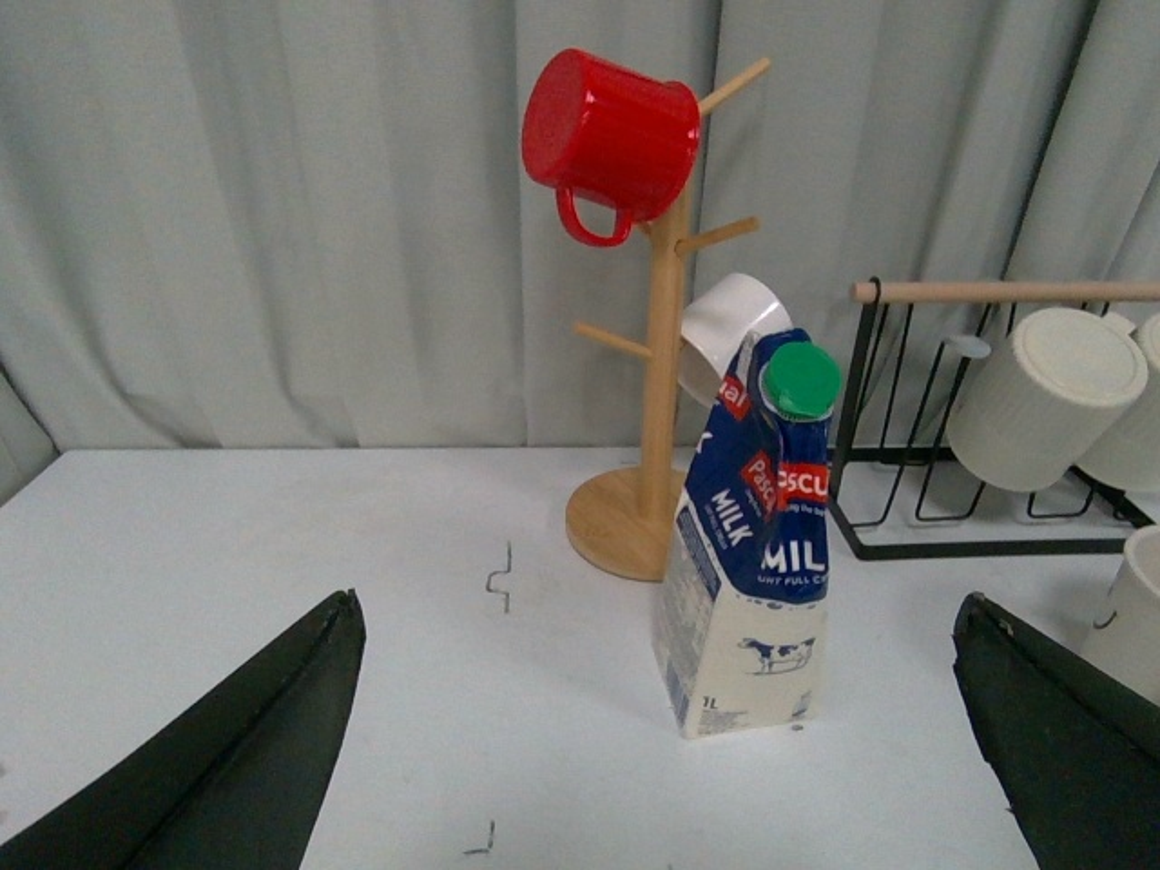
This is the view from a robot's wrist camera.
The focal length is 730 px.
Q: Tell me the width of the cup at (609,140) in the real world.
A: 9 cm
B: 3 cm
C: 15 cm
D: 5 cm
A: A: 9 cm
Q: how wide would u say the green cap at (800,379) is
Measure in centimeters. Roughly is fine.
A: 3 cm
